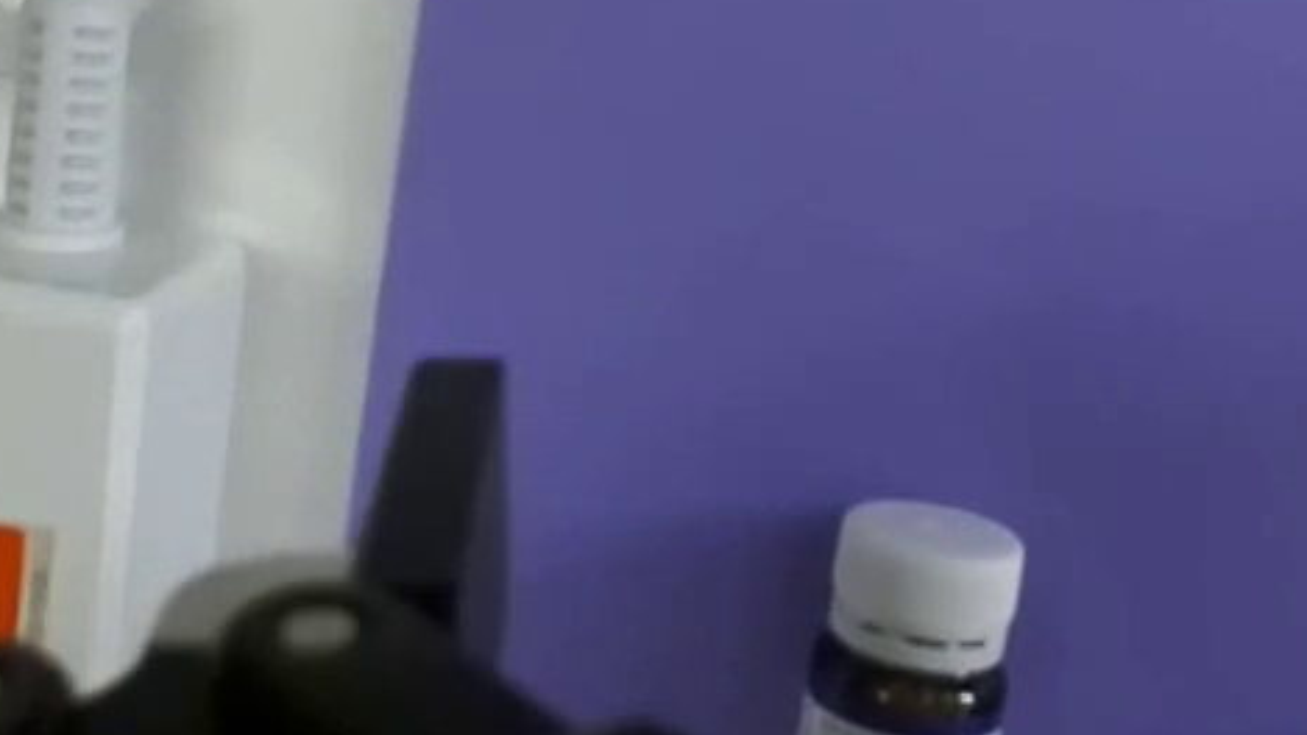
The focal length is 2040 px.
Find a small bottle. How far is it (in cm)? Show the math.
Pixel: (901, 722)
Edges: (808, 684), (1000, 716)
Size in the image = √((1000 - 808)² + (716 - 684)²) = 195 px
Actual size ≈ 2.3 cm
Depth = focal length × actual size / size in the image = 2040 × 2.3 / 195 = 24.1 cm
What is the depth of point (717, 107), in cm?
25.0
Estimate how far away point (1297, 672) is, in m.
0.259
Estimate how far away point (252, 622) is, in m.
0.115
